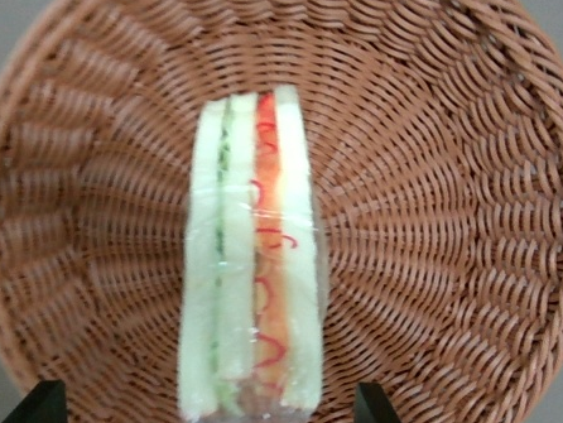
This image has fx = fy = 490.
Of the sandwich at pixel (250, 265) and the spot at (482, 124), nearest the camera position is the sandwich at pixel (250, 265).
The actual distance between the sandwich at pixel (250, 265) and the spot at (547, 262) is close to 15.0 centimetres.
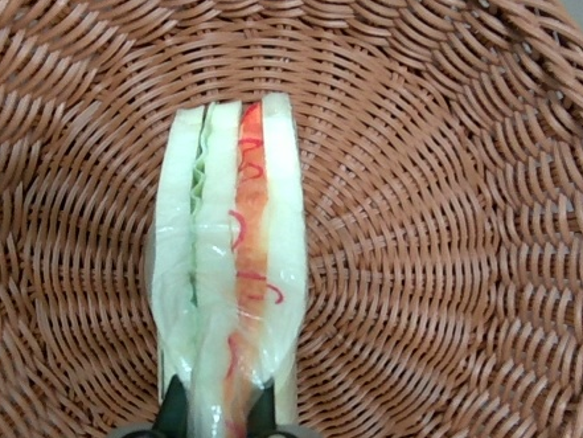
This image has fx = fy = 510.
Of the spot at (419, 82) and the sandwich at pixel (230, 257), nearest the camera position is the sandwich at pixel (230, 257).
The actual distance between the spot at (419, 82) and the sandwich at pixel (230, 257) is close to 12.1 centimetres.
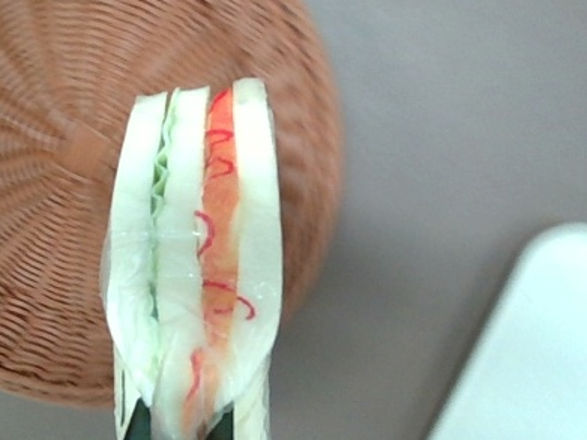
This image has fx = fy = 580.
Of the spot at (269, 54) and the spot at (168, 210), nearest the camera position is the spot at (168, 210).
The actual distance between the spot at (398, 400) and the spot at (410, 298) is close to 7.0 centimetres.
